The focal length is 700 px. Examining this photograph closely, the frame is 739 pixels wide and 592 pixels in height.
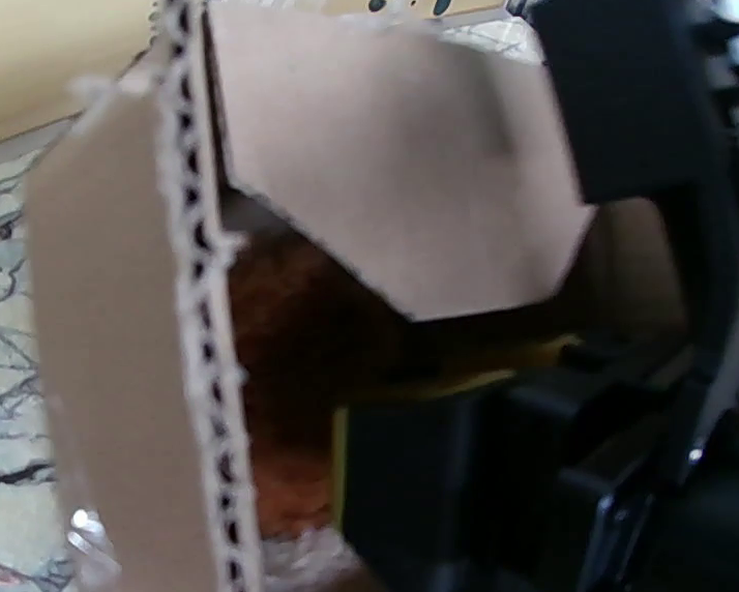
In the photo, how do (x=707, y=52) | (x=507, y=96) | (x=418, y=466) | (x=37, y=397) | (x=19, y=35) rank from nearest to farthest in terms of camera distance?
(x=707, y=52) < (x=418, y=466) < (x=507, y=96) < (x=37, y=397) < (x=19, y=35)

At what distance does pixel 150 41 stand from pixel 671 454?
18.37 inches

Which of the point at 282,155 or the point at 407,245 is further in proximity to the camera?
the point at 407,245

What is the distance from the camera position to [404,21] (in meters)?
0.633

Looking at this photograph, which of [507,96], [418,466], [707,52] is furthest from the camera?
[507,96]

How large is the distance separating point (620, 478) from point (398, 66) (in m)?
0.099

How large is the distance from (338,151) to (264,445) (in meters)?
0.111

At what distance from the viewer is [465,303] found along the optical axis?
0.526 feet

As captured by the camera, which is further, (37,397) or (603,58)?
(37,397)

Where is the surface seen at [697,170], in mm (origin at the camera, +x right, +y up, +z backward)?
(60, 23, -112)

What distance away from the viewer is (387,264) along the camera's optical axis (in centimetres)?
14.2

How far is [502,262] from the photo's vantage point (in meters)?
0.174

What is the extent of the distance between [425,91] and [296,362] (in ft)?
0.336

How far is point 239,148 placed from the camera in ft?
0.388

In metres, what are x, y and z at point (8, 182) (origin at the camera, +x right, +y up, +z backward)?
(-0.243, 0.081, -0.423)

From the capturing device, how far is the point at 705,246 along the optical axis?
120 mm

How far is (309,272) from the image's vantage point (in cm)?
22.8

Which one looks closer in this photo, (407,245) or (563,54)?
(563,54)

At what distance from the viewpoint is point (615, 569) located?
0.400 feet

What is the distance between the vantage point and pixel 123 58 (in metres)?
0.469

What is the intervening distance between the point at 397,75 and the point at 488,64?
40 mm

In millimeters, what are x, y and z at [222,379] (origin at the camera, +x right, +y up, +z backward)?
(-12, -7, -57)

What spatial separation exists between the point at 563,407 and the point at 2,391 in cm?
33.6
